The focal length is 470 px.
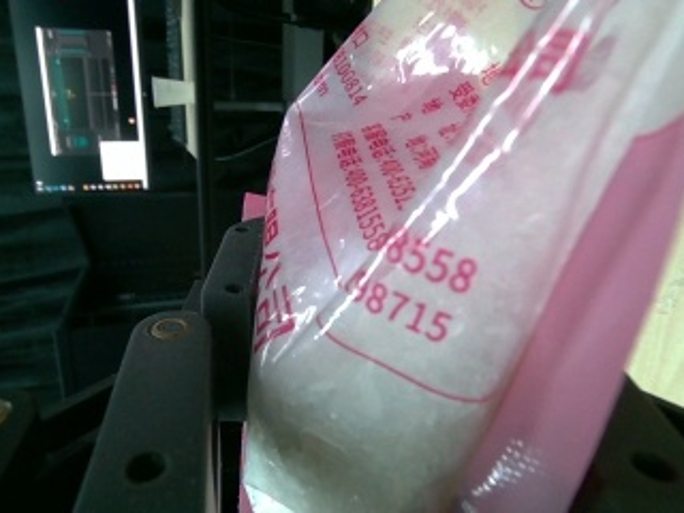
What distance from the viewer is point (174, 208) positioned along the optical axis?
1.812 metres

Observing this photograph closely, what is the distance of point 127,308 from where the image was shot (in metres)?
1.672

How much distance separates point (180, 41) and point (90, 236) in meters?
0.917

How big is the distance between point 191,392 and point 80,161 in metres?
1.842

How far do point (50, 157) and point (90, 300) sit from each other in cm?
55.2

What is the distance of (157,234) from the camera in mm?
1832

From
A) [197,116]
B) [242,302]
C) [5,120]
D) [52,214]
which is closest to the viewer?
[242,302]

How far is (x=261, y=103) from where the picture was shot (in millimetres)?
1673

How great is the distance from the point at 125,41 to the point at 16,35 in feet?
1.156

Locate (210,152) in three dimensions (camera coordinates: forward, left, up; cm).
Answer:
(117.2, 33.9, 26.7)

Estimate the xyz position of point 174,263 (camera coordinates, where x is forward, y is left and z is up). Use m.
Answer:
(1.878, 0.698, -0.031)

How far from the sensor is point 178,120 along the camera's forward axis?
1540mm

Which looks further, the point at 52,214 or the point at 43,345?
the point at 43,345

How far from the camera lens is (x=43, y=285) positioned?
1948 millimetres

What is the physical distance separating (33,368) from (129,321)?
2.939 ft

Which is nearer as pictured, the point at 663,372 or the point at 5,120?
the point at 663,372

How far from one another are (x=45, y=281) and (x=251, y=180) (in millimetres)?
1049

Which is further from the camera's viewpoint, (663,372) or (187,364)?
(663,372)

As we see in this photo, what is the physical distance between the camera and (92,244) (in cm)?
179.5

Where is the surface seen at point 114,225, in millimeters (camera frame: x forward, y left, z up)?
(1788, 911, 124)

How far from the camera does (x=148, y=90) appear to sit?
5.288ft

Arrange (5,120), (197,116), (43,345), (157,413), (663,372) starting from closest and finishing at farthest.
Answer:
(157,413) → (663,372) → (197,116) → (5,120) → (43,345)

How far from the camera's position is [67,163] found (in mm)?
1604
